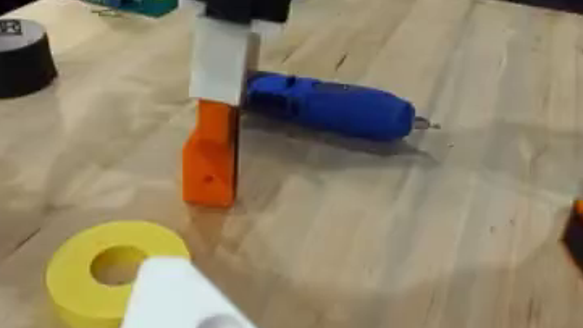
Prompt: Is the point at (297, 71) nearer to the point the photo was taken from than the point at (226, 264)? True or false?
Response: False.

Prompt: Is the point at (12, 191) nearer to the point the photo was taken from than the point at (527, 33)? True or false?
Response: True.

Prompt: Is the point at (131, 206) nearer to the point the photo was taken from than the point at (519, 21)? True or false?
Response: True.

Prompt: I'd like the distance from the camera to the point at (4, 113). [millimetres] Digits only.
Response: 548

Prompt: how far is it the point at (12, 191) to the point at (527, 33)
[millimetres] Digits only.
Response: 672

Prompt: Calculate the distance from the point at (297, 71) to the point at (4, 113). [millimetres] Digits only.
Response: 300

